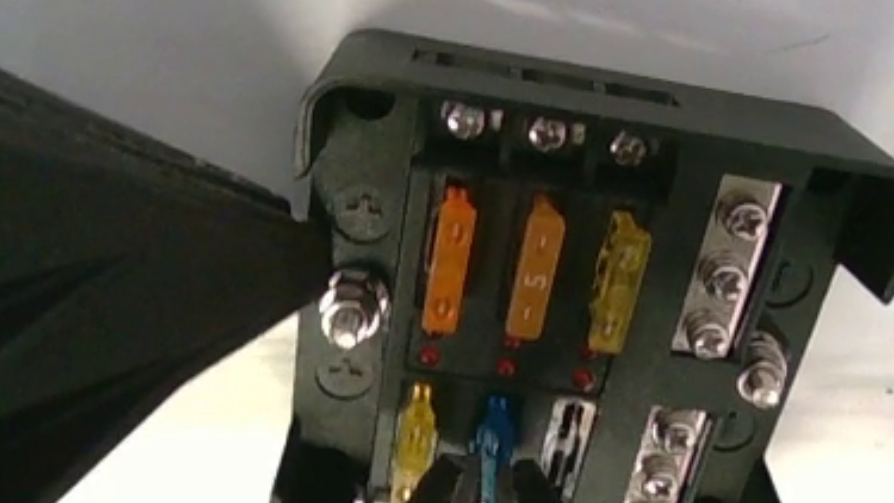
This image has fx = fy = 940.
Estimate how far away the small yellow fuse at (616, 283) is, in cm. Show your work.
Physical span: about 2.2 cm
Endpoints: (599, 352), (633, 218)
Span in pixels = sqrt((633 - 599)^2 + (352 - 218)^2) = 138 px
Depth = focal length * physical span / span in pixels = 940 * 2.2 / 138 = 15.0 cm
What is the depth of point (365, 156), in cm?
14.6
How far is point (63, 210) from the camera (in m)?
0.11
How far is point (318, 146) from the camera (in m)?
0.14
